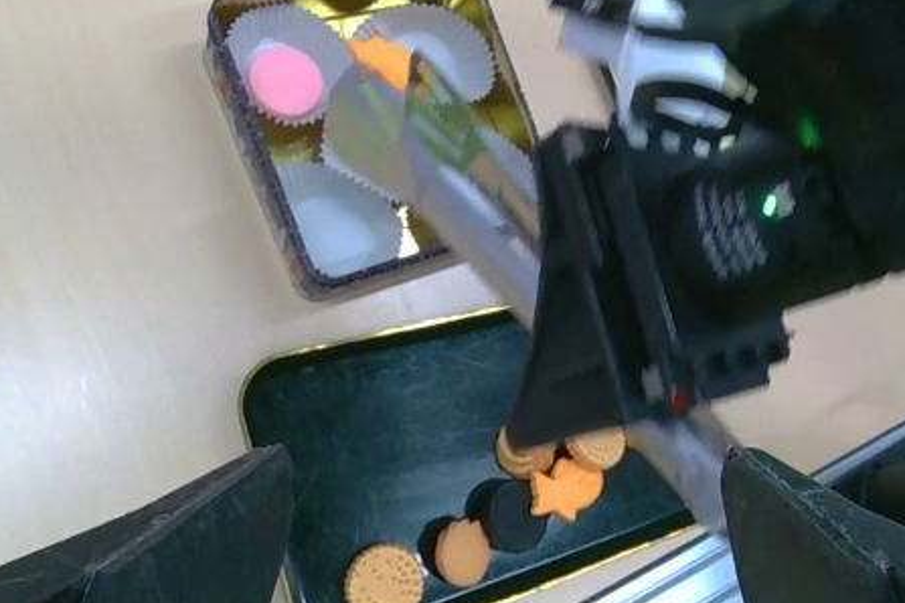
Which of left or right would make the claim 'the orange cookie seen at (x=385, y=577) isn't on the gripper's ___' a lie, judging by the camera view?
Left.
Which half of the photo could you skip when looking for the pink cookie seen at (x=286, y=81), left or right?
Right.
